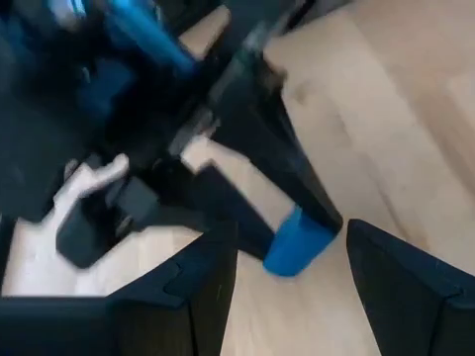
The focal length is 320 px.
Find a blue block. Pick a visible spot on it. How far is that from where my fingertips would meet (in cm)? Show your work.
Where the fingertips would meet: at (295, 237), depth ≈ 11.0 cm
Blue block: at (304, 238), depth ≈ 13.7 cm
Ahead = object depth − fingertip depth = 13.7 − 11.0 = 2.7 cm
Right of the fingertips ≈ 0.6 cm
Down from the fingertips ≈ 0.5 cm
Straight-line distance = √(ahead² + right² + down²) = √(2.7² + 0.6² + 0.5²) = 2.8 cm
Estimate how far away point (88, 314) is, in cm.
3.5
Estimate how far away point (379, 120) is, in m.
0.248
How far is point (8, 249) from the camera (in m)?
0.462
